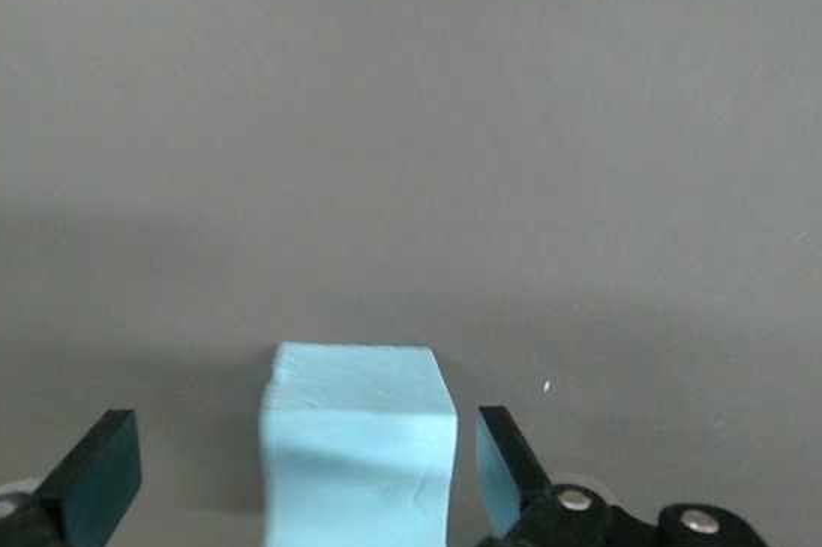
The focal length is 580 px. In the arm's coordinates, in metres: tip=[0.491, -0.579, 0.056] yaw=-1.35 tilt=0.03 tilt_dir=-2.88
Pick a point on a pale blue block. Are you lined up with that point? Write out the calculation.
Pale blue block: at (357, 423)
Spot straight below the gripper: (312, 424)
Gap right in the picture ≈ 0.013 m
Gap up in the picture ≈ 0.000 m
Picture right, in the arm's axes = (cos(yaw), sin(yaw)) = (cos(-1.35), sin(-1.35)) = (0.219, -0.976)
Picture up, in the arm's axes = (-sin(yaw), cos(yaw)) = (0.976, 0.219)
Move = gap right * picture right + gap up * picture up = 0.013 * (0.219, -0.976) + 0.000 * (0.976, 0.219) = (0.003, -0.013) m
New position = tip + move = (0.491, -0.579) + (0.003, -0.013) = (0.494, -0.592) m
Distance to move = sqrt(0.003^2 + (-0.013)^2) = 0.013 m
Lined up (within 0.02 m)? 0.013 < 0.02, so yes
